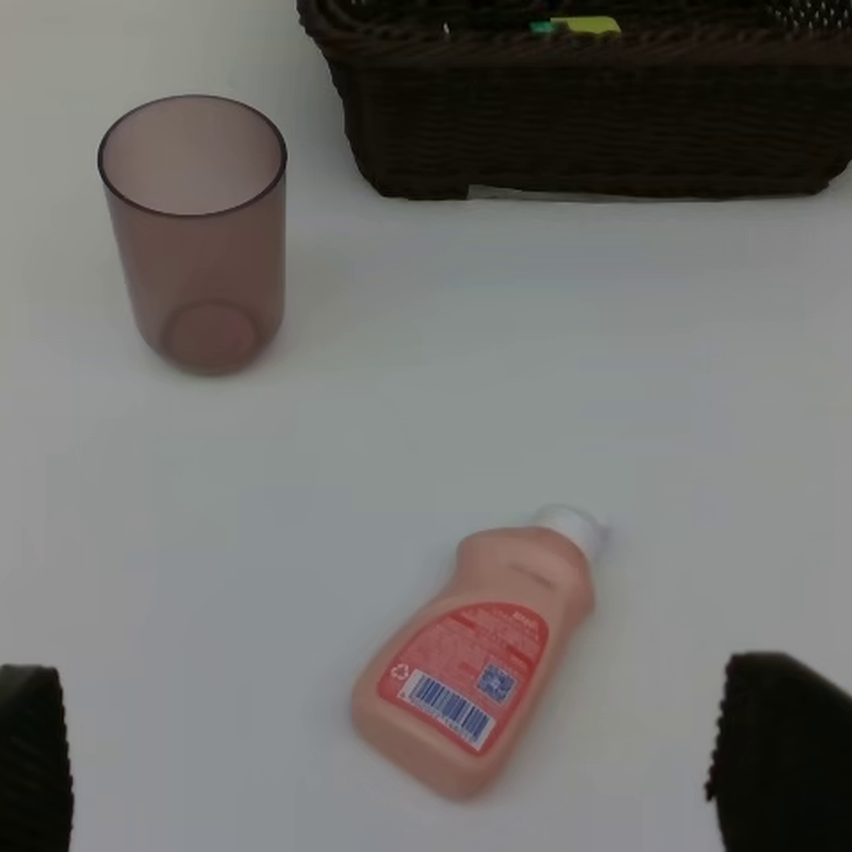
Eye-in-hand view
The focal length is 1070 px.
How long is a straight line from the fingertips to the dark basket located at (x=719, y=98)? (Unit: millimetres) No need to be exact. Number only.
421
how far ahead of the gripper tips is the mauve cup along its axis
(Unit: millimetres) No need to be exact. Number only.
344
What is the two-direction offset between the gripper axis and the pink bottle? (Unit: millimetres) No need to be exact. Number only. Count left and up as positive.
(-25, -144)
What move in the plane at right angles to the fingers makes the tool tip face the mauve cup head-on? (Unit: millimetres) No need to be exact. Number only. Positive means left and up.
(69, 4)
Along the gripper's pointing direction, how far is the fingertip plane from the pink bottle? (Unit: millimetres) No need to be exact. Number only.
189
